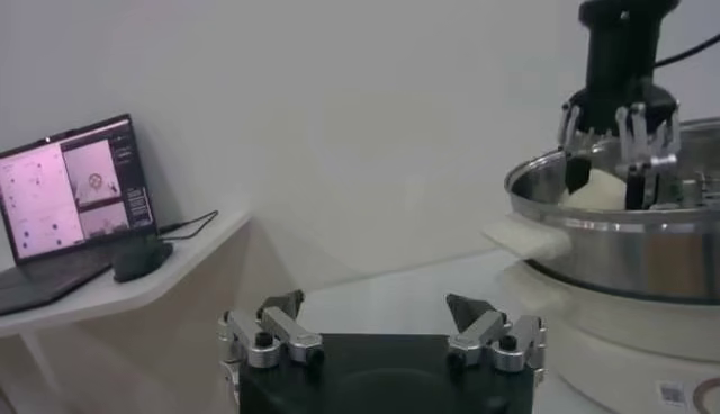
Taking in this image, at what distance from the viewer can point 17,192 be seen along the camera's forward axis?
799 millimetres

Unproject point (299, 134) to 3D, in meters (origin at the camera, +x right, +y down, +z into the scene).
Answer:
(-0.122, -0.146, 0.730)

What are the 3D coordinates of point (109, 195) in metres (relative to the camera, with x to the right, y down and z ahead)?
(-0.523, -0.028, 0.761)

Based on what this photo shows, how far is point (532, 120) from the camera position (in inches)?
26.58

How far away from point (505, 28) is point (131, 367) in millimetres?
1133

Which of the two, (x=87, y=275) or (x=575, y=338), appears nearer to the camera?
(x=575, y=338)

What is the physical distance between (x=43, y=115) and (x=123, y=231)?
308 millimetres

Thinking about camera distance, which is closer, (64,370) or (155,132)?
(155,132)

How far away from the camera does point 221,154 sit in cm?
75.9

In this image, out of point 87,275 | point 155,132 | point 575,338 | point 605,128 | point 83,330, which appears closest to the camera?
point 605,128

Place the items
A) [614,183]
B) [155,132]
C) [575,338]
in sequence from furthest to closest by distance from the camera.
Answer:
1. [155,132]
2. [614,183]
3. [575,338]

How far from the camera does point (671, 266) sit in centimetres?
27.4

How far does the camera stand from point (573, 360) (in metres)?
0.38

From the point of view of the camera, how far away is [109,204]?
30.02 inches

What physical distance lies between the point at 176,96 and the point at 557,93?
728 millimetres

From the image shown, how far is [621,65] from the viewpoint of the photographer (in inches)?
11.96

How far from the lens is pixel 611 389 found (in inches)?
13.83

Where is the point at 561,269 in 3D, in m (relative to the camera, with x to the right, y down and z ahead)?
(0.189, 0.058, 0.348)

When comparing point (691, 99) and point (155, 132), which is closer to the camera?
point (691, 99)

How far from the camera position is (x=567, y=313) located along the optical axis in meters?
0.36

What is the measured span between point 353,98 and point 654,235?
538 millimetres

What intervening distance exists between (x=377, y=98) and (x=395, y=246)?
0.979ft

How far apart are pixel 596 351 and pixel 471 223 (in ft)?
1.32
